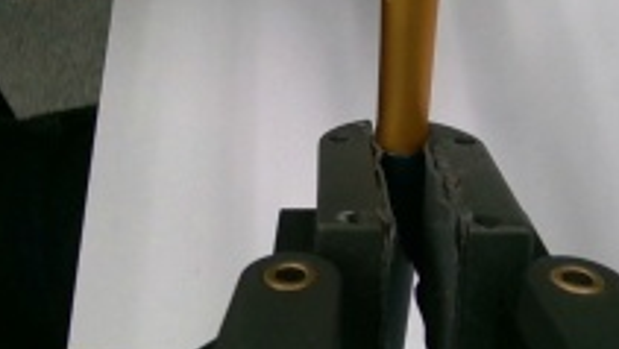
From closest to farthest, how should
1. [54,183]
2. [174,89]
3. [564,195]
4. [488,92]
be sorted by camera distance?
[564,195]
[488,92]
[174,89]
[54,183]

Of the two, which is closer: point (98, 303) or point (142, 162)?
point (98, 303)

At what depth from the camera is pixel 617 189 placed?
21.7 centimetres

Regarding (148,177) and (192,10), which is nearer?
(148,177)

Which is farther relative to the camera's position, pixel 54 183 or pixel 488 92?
pixel 54 183

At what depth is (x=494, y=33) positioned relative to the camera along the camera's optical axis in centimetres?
25.5

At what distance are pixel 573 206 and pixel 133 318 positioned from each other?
156mm

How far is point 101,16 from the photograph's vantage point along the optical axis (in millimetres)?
1167

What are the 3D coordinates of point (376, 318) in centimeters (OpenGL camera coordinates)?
(0.7, -1.5, -7.0)

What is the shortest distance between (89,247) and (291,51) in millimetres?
111

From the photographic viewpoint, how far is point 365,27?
26.7cm

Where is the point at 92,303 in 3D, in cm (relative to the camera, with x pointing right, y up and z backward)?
(-7.6, -4.5, -23.1)

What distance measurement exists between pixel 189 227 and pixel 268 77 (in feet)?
0.229

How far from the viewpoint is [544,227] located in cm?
21.6

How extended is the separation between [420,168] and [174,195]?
17.3 cm

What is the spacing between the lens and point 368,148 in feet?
0.274

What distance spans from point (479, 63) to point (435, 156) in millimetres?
182

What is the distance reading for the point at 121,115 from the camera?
0.265 meters

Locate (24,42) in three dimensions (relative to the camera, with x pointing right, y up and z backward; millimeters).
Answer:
(-522, 244, -1170)

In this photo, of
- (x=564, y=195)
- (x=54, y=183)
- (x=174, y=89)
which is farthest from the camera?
(x=54, y=183)

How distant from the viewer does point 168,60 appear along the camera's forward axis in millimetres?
275

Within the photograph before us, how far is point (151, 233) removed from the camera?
9.46 inches
